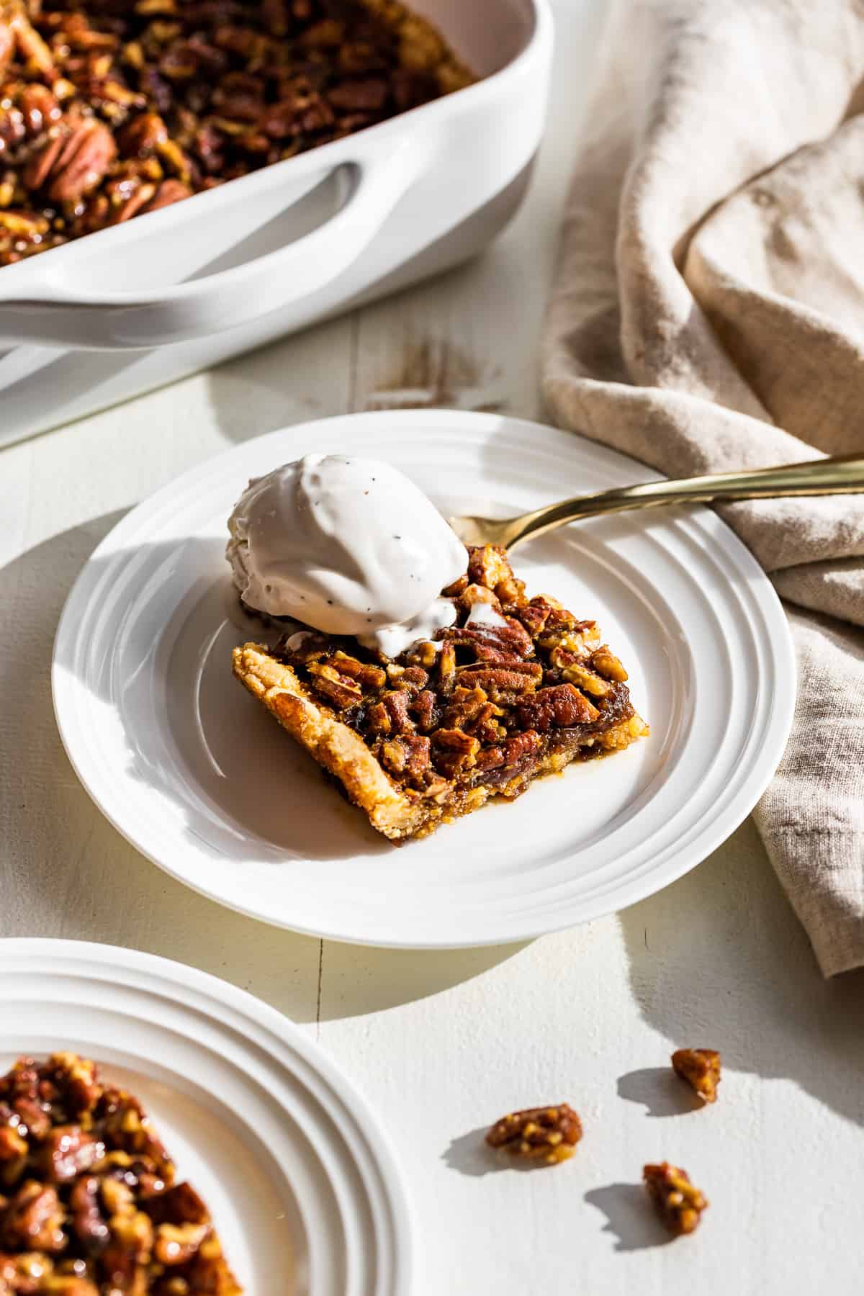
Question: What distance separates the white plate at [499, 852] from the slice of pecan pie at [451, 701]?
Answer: 0.040 meters.

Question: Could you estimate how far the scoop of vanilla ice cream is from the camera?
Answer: 0.519 meters.

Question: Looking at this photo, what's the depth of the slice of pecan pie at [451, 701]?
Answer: 0.513 meters.

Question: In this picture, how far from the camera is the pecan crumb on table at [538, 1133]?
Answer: 0.459 meters.

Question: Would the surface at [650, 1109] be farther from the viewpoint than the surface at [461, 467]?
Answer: No.

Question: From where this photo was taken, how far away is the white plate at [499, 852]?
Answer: 0.502 meters.

